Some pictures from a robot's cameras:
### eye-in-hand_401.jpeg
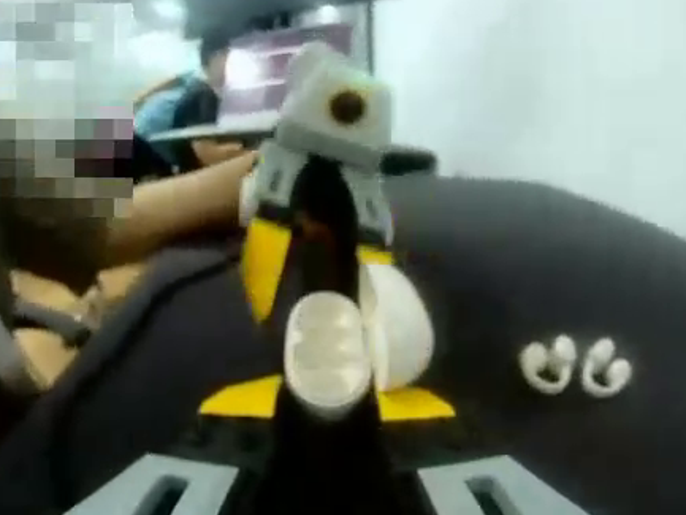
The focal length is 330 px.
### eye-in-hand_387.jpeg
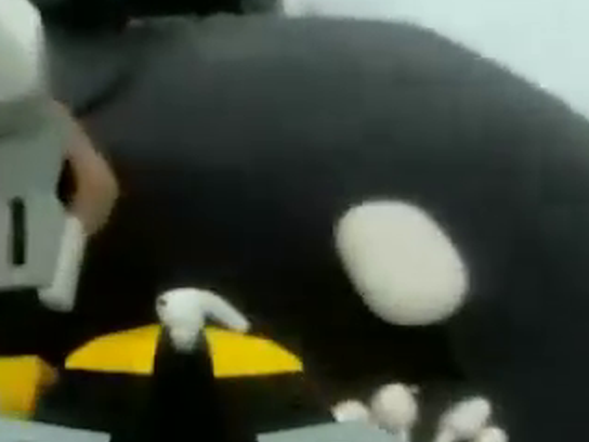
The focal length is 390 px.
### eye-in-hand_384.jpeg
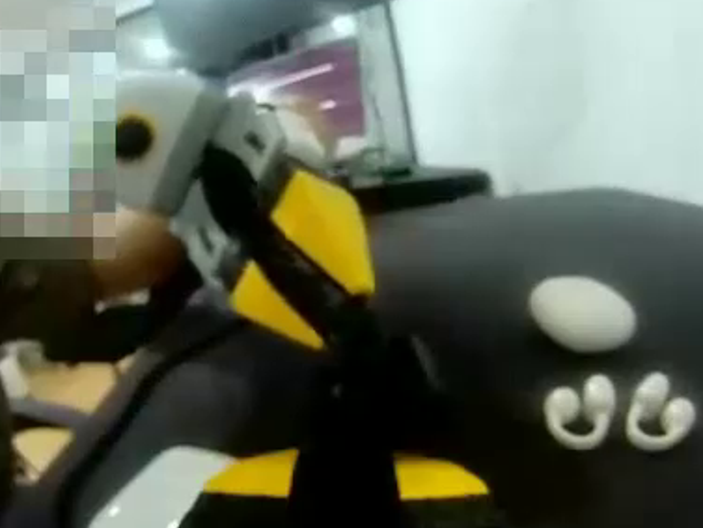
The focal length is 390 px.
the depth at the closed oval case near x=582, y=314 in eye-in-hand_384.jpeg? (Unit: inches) 6.4
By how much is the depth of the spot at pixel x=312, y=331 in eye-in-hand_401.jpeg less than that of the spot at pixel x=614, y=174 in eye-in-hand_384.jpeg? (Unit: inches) 21.4
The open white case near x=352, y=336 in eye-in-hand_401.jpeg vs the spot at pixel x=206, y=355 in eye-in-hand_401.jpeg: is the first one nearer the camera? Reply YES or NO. YES.
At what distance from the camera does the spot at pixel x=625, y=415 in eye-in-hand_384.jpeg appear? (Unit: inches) 4.7
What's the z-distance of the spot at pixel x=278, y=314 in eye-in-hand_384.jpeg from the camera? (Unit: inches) 5.3
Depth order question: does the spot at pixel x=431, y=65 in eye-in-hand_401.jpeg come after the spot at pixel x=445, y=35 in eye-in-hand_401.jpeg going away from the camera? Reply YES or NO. YES.
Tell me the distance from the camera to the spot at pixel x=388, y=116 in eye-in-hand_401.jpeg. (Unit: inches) 8.1
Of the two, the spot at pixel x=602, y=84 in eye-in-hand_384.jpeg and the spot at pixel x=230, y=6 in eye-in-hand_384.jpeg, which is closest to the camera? spot at pixel x=602, y=84 in eye-in-hand_384.jpeg
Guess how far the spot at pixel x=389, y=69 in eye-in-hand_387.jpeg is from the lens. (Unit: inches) 16.0
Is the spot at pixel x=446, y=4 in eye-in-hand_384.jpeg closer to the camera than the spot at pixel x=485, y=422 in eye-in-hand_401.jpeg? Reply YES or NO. NO.
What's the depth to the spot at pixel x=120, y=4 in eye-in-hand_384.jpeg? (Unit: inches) 72.9
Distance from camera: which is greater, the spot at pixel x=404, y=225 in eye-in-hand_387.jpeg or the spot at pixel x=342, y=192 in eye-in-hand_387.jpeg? spot at pixel x=342, y=192 in eye-in-hand_387.jpeg
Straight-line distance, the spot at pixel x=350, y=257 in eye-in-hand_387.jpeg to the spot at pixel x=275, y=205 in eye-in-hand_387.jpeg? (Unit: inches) 2.4
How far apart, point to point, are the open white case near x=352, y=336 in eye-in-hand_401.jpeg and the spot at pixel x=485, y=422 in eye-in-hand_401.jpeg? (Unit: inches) 2.6
